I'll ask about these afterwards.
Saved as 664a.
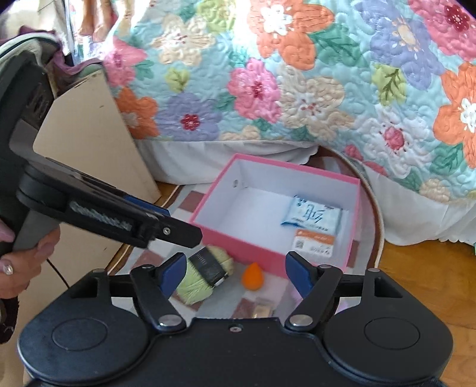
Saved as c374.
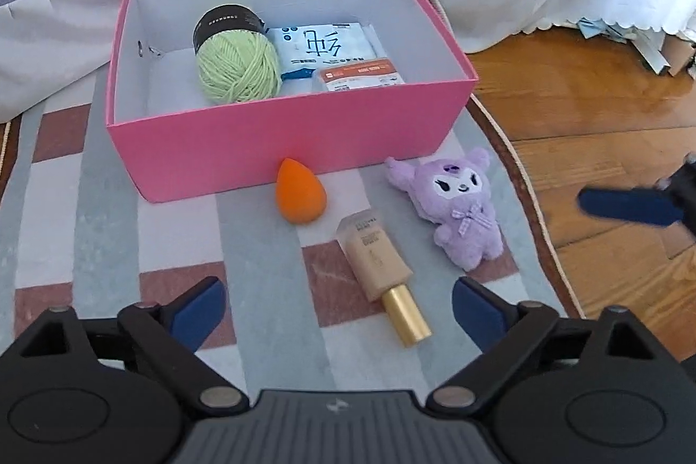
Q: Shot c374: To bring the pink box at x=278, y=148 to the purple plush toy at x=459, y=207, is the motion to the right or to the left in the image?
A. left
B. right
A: B
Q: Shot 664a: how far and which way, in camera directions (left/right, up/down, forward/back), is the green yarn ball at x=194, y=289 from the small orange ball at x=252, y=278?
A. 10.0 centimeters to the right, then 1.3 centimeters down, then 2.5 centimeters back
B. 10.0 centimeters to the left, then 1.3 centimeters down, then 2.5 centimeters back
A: B
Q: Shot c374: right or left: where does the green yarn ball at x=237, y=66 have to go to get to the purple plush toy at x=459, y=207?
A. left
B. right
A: B
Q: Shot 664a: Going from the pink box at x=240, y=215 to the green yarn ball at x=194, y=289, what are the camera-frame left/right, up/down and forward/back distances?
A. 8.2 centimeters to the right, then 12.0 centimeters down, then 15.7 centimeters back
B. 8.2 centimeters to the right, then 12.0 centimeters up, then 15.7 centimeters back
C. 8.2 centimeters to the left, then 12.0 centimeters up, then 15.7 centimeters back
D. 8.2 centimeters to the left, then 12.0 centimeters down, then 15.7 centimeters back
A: D
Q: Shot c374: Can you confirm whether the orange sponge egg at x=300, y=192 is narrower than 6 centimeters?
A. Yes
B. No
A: A
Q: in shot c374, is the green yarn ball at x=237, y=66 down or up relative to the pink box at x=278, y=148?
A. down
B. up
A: B
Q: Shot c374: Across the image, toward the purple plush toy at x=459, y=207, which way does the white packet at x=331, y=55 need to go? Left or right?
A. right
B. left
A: A
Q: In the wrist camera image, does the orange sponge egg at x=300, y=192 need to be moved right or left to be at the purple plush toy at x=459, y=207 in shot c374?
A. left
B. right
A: B
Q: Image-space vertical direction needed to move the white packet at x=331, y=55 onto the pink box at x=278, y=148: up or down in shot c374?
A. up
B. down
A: B
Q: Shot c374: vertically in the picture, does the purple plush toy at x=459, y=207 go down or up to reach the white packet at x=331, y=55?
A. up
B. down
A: A
